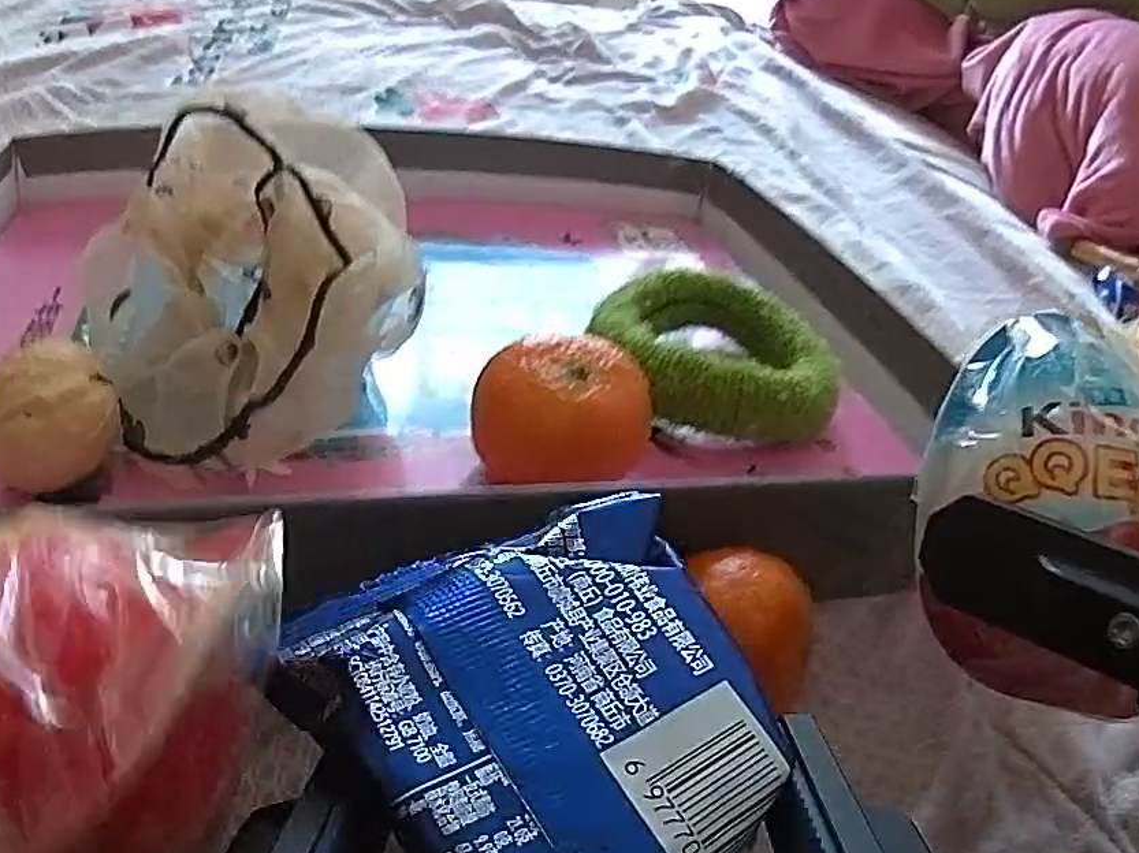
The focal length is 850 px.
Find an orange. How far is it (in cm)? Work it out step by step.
Location: (558, 405)
Opposite edges: (471, 413), (651, 405)
Apparent size = sqrt((651 - 471)^2 + (413 - 405)^2) = 180 px
Real size: about 3.9 cm
Depth = focal length * real size / apparent size = 850 * 3.9 / 180 = 18.4 cm
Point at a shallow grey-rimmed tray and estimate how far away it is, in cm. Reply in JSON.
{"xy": [855, 546], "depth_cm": 18.5}
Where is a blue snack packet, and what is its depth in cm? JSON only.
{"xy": [558, 725], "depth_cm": 10.0}
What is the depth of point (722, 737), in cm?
10.4
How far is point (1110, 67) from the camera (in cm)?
53.0
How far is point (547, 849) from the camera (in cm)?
9.0
